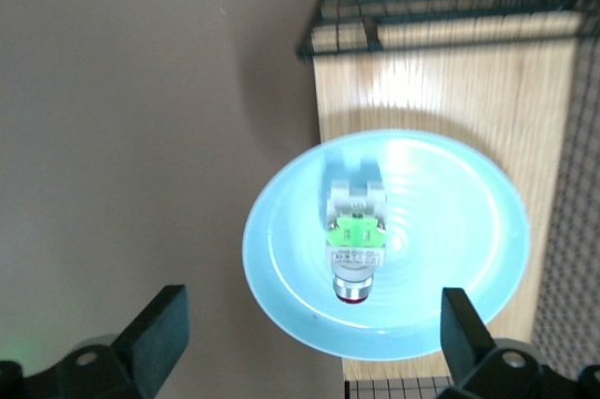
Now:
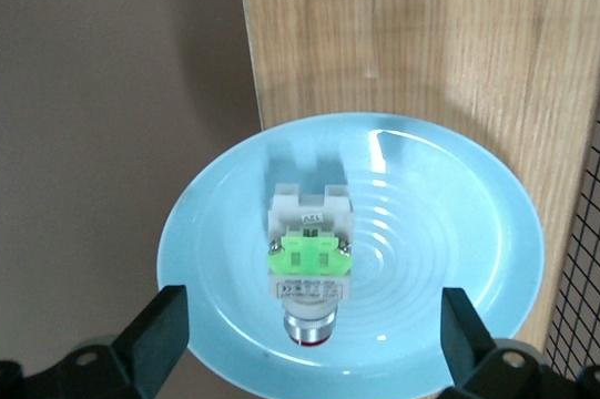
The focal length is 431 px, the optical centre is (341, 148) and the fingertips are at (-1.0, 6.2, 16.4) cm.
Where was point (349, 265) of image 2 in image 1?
[384, 240]
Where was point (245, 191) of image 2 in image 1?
[307, 187]
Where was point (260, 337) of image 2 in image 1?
[311, 301]
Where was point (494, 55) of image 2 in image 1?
[489, 90]
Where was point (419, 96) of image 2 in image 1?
[435, 118]
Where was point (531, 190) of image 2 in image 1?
[520, 188]
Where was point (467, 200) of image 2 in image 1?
[471, 195]
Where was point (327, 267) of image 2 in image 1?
[369, 241]
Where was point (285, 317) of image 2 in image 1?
[334, 279]
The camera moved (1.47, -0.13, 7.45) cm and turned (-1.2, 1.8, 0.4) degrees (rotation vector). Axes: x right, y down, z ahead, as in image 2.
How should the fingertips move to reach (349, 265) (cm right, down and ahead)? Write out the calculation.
Same point in image 1: (384, 240)
Lens distortion: small
Without the rotation = (384, 240) rotated by (1.2, -1.8, -0.4) degrees = (371, 230)
Parallax in y = 230 - 265 = -35 px
Pixels from centre = 230 - 148 = 82 px
Depth = (focal length · move down - pixels from centre · move ahead) / parallax = (431 · (-0.13) - 82 · 7.45) / (-35) = (-56.03 - 610.9) / (-35) = -666.93 / (-35) = 19.1 cm
Right of the camera = (x - centre x) · depth / focal length = (349 - 341) · 19.1 / 431 = 0.4 cm
Down from the camera = (y - centre y) · depth / focal length = (265 - 148) · 19.1 / 431 = 5.2 cm
From the fingertips = (right, down, depth) - fingertips = (0.4, 5.2, 19.1) - (-1.0, 6.2, 16.4) = (1.4, -1.0, 2.7) cm
Would closing now pinch that exact spot? no
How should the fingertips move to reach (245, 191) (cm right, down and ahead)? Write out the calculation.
Same point in image 1: (307, 187)
Lens distortion: small
Without the rotation = (307, 187) rotated by (1.2, -1.8, -0.4) degrees = (294, 178)
Parallax in x = 294 - 245 = 49 px
Pixels from centre = 294 - 341 = -47 px
Depth = (focal length · move right - pixels from centre · move ahead) / parallax = (431 · 1.47 - (-47) · 7.45) / 49 = (633.57 - (-350.15)) / 49 = 983.72 / 49 = 20.1 cm
Right of the camera = (x - centre x) · depth / focal length = (245 - 341) · 20.1 / 431 = -4.5 cm
Down from the camera = (y - centre y) · depth / focal length = (191 - 148) · 20.1 / 431 = 2.0 cm
From the fingertips = (right, down, depth) - fingertips = (-4.5, 2.0, 20.1) - (-1.0, 6.2, 16.4) = (-3.5, -4.2, 3.7) cm
Would closing now pinch that exact spot? no
